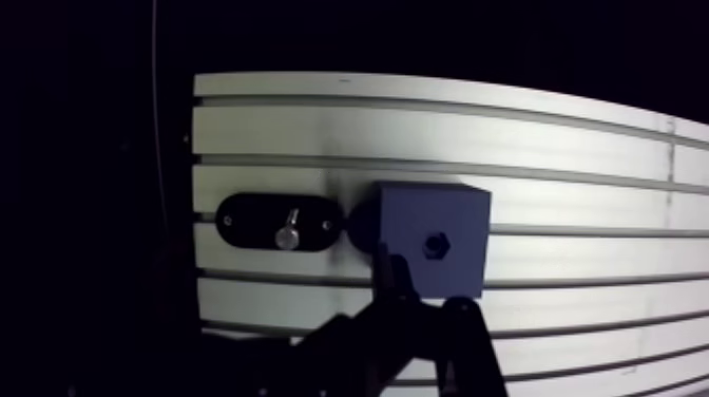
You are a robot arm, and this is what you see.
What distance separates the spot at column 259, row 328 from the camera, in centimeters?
34.9 centimeters
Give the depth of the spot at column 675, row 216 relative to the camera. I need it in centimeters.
32.8 centimeters
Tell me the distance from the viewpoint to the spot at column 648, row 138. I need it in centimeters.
31.8 centimeters
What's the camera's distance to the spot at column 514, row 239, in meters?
0.333 meters
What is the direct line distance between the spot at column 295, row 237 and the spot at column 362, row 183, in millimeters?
79 millimeters
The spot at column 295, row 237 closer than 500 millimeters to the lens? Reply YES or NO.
YES
